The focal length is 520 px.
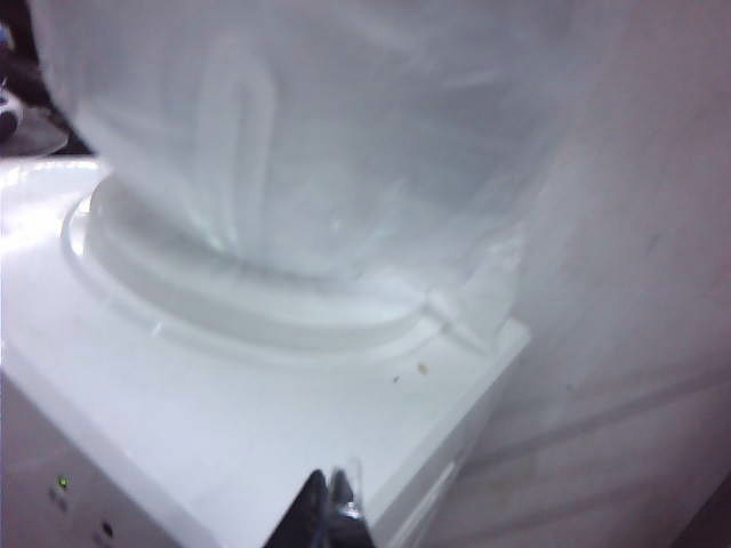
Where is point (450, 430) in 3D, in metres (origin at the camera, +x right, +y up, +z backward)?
(0.035, -0.071, -0.234)

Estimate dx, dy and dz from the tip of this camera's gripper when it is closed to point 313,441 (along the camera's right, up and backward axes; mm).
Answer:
(-13, -26, -100)

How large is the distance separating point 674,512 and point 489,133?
1.074 feet

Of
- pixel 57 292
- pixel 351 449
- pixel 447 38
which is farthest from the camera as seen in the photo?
pixel 57 292

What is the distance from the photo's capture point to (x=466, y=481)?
0.45 m

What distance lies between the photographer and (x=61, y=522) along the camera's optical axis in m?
0.18

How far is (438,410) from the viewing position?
23.9cm

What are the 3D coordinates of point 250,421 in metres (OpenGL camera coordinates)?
(-0.045, -0.056, -0.194)

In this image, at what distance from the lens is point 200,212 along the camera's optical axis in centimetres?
20.4

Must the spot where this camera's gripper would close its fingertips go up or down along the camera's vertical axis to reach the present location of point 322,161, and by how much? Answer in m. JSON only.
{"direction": "up", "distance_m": 0.075}

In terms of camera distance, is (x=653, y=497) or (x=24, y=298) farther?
(x=653, y=497)

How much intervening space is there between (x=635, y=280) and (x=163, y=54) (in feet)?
1.05

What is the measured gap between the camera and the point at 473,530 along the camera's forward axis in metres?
0.46

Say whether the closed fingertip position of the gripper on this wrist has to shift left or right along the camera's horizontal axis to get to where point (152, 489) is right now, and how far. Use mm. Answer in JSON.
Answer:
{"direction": "left", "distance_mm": 58}

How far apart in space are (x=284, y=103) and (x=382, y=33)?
1.45 inches

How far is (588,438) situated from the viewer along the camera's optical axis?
1.276 feet

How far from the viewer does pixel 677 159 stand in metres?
0.33

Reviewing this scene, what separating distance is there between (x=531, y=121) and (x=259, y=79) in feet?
0.33

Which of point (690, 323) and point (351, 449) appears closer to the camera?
point (351, 449)

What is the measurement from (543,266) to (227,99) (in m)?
0.28

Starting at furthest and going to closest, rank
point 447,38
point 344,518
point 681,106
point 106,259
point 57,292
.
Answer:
1. point 681,106
2. point 106,259
3. point 57,292
4. point 447,38
5. point 344,518

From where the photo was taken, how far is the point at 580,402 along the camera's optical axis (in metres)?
0.39

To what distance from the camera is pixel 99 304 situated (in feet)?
0.73

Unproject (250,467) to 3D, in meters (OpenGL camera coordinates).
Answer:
(-0.041, -0.066, -0.176)

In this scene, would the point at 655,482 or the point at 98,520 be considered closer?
the point at 98,520

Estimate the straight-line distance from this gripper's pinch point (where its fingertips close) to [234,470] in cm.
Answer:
9.0

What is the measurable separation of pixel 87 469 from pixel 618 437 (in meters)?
0.35
